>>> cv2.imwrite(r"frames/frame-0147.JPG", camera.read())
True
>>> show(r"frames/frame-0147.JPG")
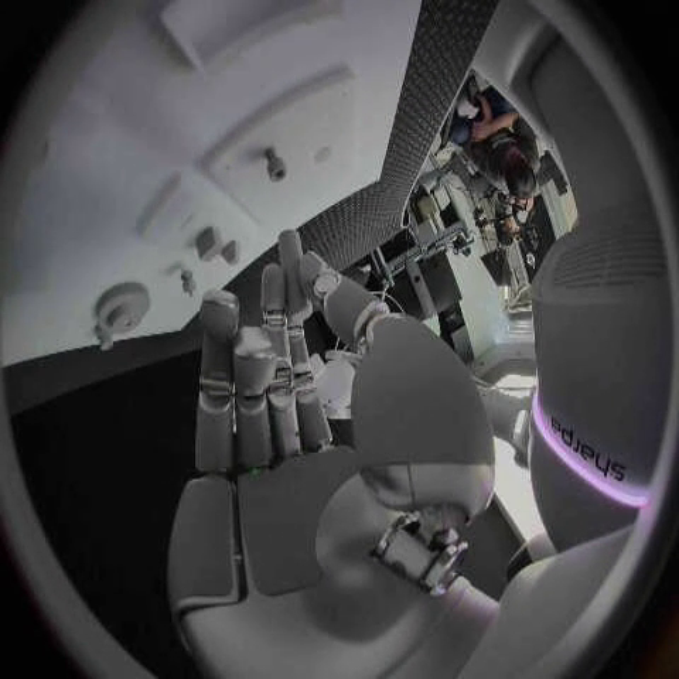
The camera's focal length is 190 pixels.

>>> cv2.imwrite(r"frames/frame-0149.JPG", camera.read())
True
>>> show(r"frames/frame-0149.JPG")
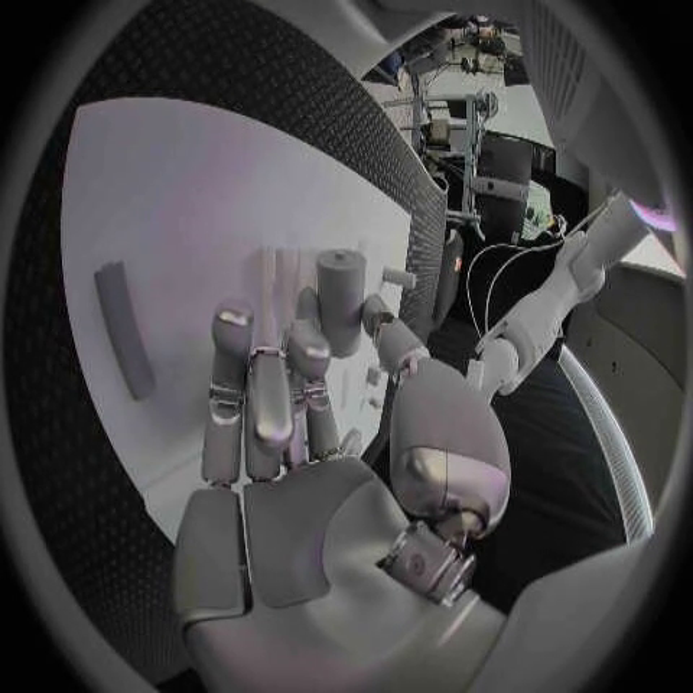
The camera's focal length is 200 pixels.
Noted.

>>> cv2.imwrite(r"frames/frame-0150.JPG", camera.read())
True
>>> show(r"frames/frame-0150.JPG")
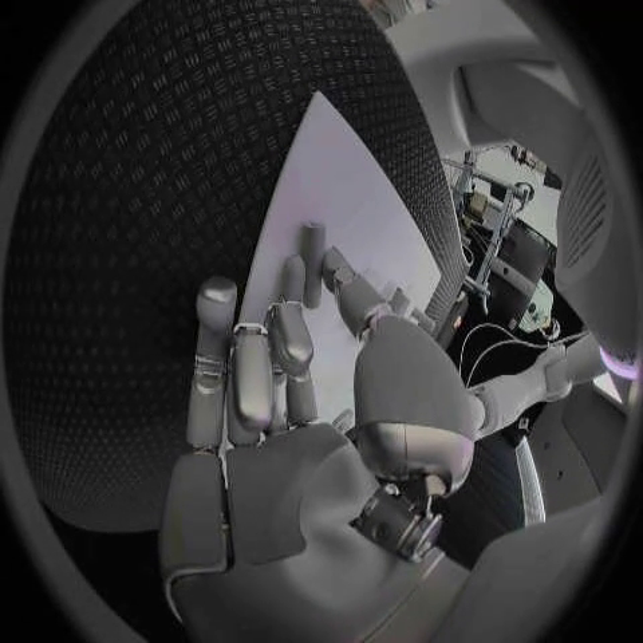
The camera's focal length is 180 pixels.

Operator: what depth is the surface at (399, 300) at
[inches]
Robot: Approx. 7.4 inches.
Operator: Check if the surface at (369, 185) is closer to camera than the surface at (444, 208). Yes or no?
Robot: Yes.
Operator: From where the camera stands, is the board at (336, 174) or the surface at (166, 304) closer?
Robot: The surface at (166, 304).
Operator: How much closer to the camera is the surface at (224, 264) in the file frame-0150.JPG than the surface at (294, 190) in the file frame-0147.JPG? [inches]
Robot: 2.7 inches.
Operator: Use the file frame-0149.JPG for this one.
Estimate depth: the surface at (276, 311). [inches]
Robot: Approx. 5.1 inches.
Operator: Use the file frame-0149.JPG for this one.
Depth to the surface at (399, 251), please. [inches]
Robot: Approx. 11.2 inches.
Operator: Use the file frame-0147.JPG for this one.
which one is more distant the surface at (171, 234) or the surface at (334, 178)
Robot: The surface at (334, 178).
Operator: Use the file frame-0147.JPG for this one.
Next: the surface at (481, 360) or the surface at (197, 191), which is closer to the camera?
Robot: The surface at (197, 191).
